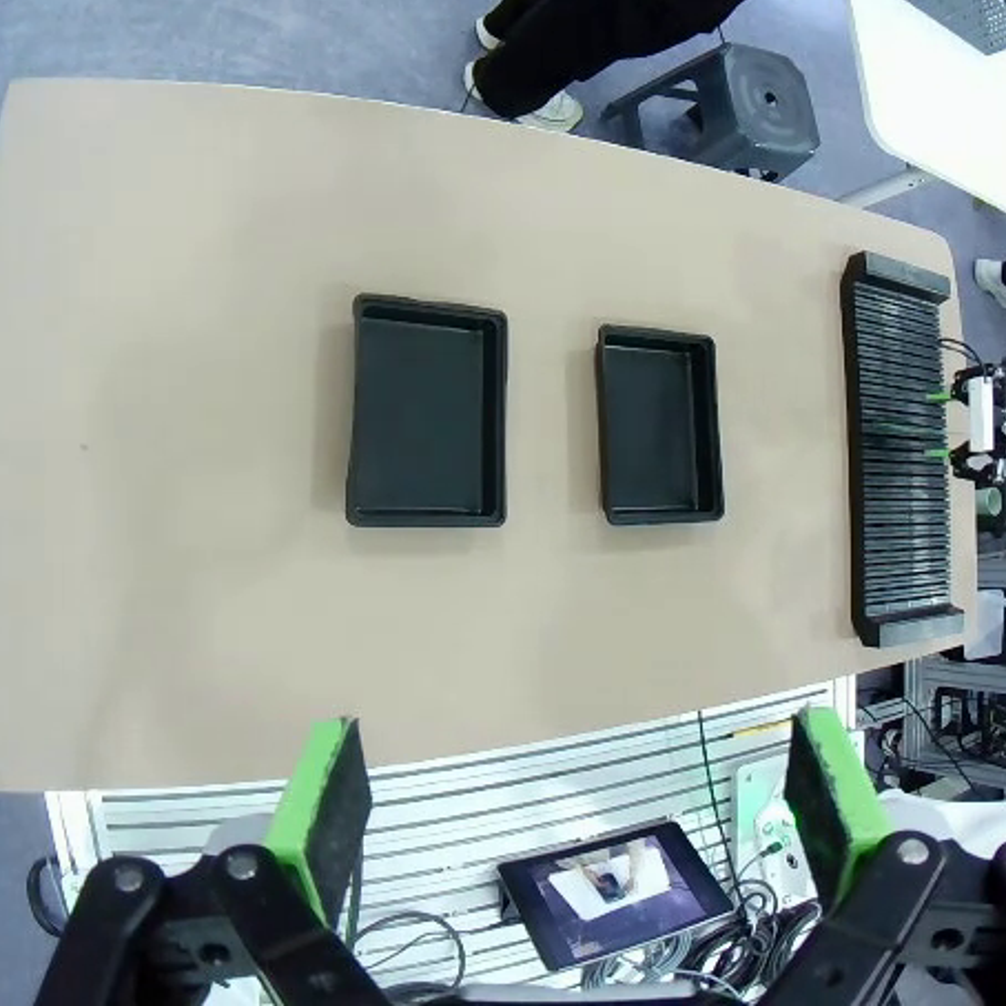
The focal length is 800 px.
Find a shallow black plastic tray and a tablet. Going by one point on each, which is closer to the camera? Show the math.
Shallow black plastic tray: at (430, 362), depth ~ 68.5 cm
Tablet: at (603, 896), depth ~ 82.0 cm
Depths: 68.5 < 82.0
Answer: shallow black plastic tray
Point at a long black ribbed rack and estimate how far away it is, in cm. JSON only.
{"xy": [894, 298], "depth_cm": 96.1}
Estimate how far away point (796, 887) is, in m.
1.005
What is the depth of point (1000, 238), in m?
2.821
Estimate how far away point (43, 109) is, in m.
0.517
